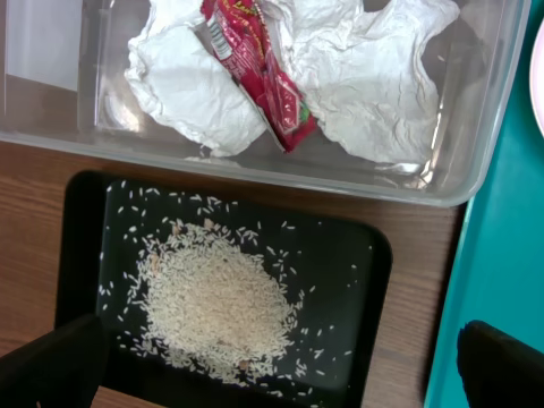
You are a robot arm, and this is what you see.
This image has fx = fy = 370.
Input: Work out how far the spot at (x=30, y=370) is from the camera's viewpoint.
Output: The estimated depth of the spot at (x=30, y=370) from the camera is 69 millimeters.
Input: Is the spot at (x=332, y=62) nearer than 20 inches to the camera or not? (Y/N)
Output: Y
